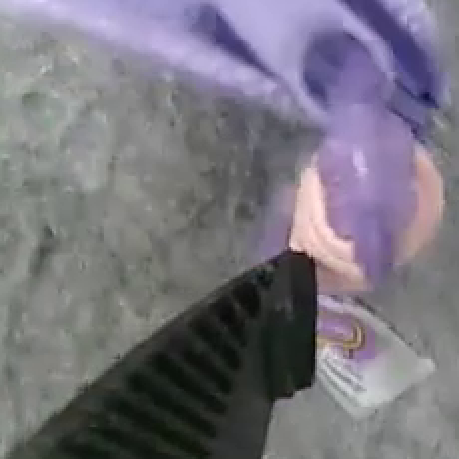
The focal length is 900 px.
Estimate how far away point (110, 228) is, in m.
0.266
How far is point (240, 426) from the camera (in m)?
0.109
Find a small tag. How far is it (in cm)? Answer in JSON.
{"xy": [372, 364], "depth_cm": 26.2}
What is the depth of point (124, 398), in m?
0.101
